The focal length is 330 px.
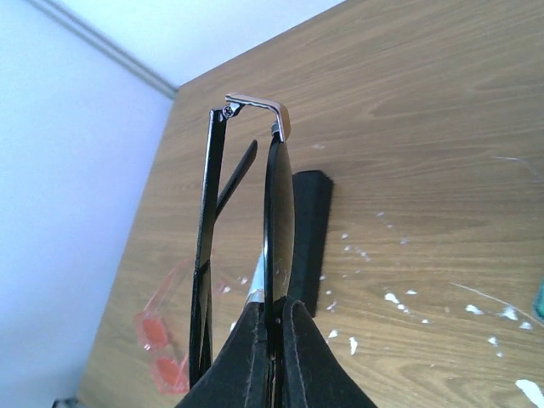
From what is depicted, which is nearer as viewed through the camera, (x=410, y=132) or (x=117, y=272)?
(x=410, y=132)

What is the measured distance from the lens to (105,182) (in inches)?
28.42

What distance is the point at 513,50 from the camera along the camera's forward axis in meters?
0.317

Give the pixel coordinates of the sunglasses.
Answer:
(278, 217)

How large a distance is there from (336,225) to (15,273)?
0.598 meters

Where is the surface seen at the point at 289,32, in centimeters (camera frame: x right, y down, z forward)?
(2.8, -30.5, 58.4)

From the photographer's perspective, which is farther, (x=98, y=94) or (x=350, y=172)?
(x=98, y=94)

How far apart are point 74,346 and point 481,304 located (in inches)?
28.70

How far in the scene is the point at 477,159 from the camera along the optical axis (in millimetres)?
304

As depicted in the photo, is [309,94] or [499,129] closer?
[499,129]

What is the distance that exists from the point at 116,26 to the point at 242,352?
0.795 meters

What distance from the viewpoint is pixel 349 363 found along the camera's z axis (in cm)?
31.2

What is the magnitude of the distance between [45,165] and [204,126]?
31.8cm

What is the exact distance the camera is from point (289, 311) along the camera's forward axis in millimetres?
83

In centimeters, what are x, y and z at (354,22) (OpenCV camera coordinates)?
(11.9, -26.6, 48.1)

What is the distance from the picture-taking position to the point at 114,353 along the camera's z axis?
22.97 inches

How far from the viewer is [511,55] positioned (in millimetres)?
317

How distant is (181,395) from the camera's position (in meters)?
0.438
